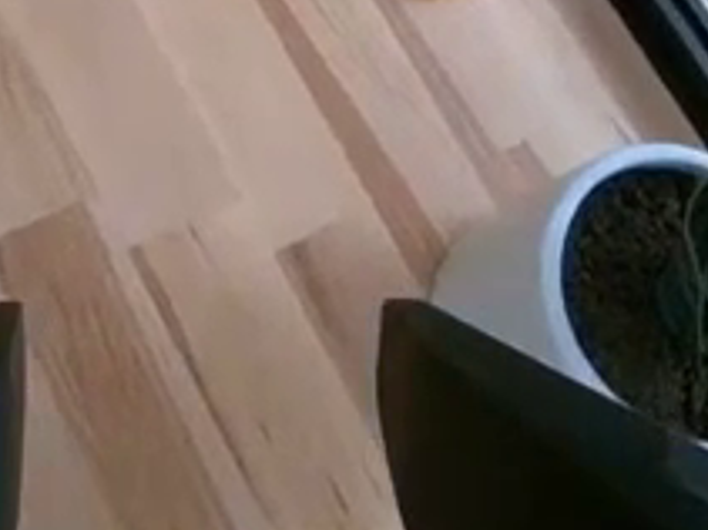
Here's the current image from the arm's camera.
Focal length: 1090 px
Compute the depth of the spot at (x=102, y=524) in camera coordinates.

The camera is 33.8 cm from the spot at (x=102, y=524).

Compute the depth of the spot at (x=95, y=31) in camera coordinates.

The camera is 37.8 cm from the spot at (x=95, y=31).

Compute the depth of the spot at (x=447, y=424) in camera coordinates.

The camera is 9.3 cm from the spot at (x=447, y=424).

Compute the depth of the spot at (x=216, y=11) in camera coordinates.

The camera is 39.9 cm from the spot at (x=216, y=11).

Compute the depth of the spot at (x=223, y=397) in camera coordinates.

The camera is 36.4 cm from the spot at (x=223, y=397).

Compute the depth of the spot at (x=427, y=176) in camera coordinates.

The camera is 41.6 cm from the spot at (x=427, y=176).

